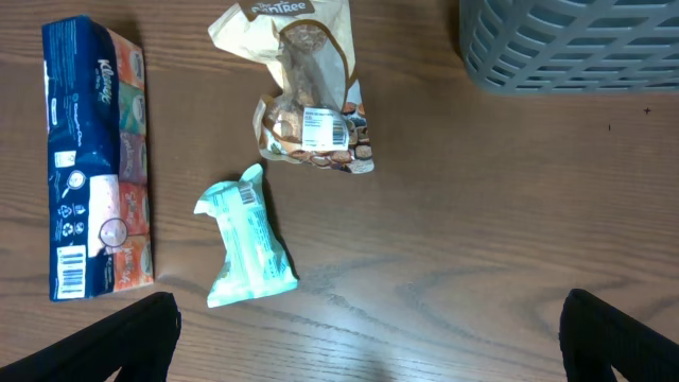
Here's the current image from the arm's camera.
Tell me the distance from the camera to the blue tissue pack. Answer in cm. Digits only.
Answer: 32
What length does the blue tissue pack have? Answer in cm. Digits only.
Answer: 26
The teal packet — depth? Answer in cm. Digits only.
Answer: 32
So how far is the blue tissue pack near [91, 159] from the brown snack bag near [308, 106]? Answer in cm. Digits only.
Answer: 21
